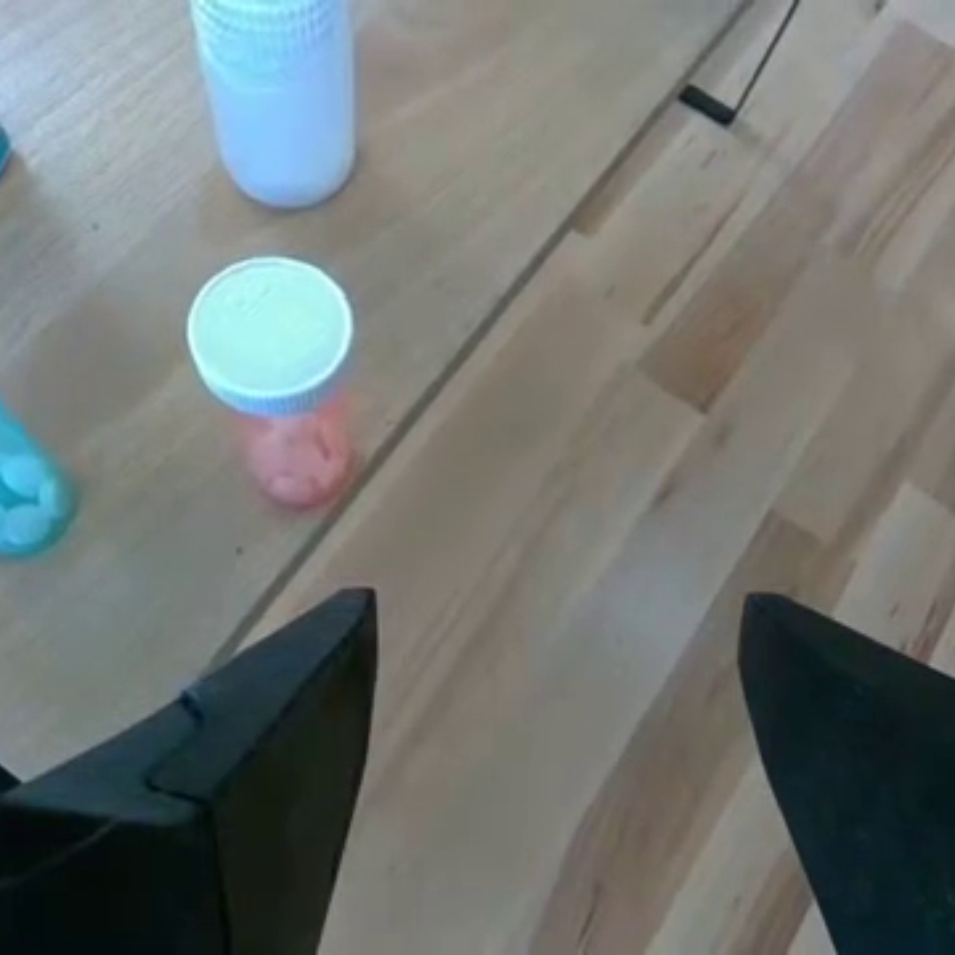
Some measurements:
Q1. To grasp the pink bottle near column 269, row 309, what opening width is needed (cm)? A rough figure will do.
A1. Approximately 2 centimetres.

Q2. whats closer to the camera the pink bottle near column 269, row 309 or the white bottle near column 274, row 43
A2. The pink bottle.

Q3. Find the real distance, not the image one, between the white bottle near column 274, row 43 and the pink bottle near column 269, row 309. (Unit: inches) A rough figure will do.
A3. Approximately 3 inches.

